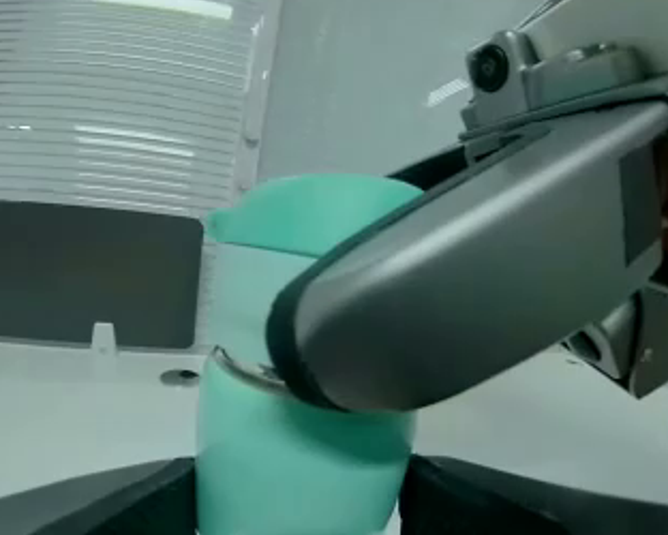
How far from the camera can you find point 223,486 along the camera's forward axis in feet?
0.206

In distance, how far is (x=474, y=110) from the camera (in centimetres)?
12.4

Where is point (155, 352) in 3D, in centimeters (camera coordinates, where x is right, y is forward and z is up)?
(-33.3, 53.5, -15.4)

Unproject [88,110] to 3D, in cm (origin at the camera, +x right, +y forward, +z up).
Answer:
(-43.5, 47.2, 30.1)

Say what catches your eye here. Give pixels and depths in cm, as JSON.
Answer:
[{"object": "teal travel cup", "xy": [296, 493], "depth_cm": 5.8}]

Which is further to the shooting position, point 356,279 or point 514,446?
point 514,446

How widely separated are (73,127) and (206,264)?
360 mm

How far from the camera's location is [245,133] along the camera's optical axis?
0.599 meters

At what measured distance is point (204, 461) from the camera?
0.221 ft

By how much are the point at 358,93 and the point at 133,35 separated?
47.9 cm

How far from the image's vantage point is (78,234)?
0.455 metres

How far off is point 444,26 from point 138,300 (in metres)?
1.025

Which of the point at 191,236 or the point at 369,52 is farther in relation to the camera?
the point at 369,52

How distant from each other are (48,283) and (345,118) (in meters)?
0.671

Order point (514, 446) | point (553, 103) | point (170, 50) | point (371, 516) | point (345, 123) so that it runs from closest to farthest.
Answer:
1. point (371, 516)
2. point (553, 103)
3. point (514, 446)
4. point (170, 50)
5. point (345, 123)

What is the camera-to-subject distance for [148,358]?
50.8 cm

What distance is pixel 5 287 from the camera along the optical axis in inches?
15.83

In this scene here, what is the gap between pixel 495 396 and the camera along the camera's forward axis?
58.4cm
